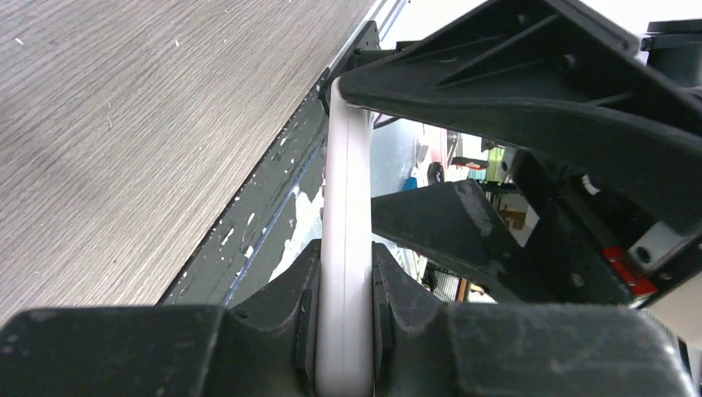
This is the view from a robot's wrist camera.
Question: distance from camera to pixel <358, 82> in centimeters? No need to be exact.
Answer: 14 centimetres.

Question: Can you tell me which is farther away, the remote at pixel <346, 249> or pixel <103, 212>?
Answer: Pixel <103, 212>.

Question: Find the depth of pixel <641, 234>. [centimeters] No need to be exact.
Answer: 13 centimetres.

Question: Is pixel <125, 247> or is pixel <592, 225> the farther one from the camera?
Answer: Pixel <125, 247>.

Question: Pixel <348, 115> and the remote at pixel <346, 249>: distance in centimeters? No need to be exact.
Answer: 6 centimetres.

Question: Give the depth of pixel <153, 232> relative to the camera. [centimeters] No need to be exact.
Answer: 26 centimetres.

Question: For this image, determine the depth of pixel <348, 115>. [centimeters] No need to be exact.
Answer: 14 centimetres.

